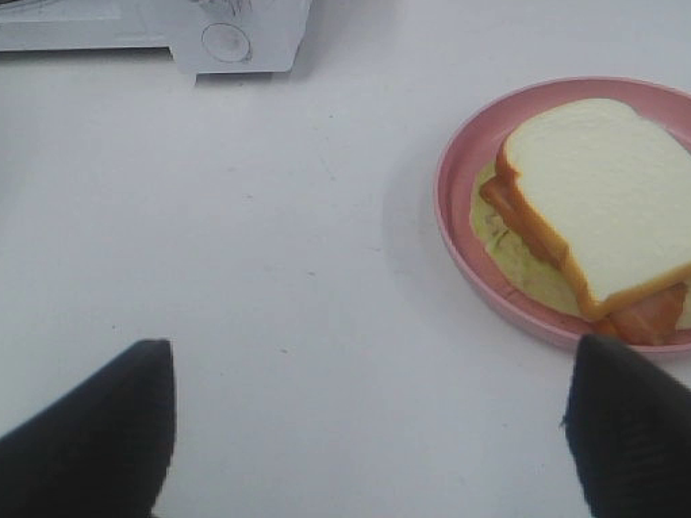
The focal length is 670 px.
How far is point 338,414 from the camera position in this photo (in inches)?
14.70

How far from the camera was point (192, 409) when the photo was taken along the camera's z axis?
15.21 inches

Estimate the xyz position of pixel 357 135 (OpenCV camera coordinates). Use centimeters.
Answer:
(0.9, -9.1, 49.6)

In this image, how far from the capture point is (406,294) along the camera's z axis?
41.1 centimetres

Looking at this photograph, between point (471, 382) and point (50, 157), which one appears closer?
point (471, 382)

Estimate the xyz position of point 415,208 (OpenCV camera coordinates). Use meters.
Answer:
(0.047, -0.033, 0.449)

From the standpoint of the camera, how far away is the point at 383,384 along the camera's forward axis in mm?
380

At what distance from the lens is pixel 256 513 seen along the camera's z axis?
0.350 metres

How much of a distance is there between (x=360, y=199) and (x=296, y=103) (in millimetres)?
115

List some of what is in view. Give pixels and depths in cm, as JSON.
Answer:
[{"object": "round pink plate", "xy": [471, 162], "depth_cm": 44.4}, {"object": "sandwich", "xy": [622, 203], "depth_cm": 36.7}]

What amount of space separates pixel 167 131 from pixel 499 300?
0.297 metres

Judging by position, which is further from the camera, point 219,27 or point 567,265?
point 219,27

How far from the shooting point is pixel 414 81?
52.6cm

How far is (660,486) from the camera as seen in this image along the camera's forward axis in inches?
3.58

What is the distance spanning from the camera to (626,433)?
9.9cm

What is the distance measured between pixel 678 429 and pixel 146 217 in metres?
0.429

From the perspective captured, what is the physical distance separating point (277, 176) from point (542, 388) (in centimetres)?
23.1

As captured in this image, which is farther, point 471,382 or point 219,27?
point 219,27
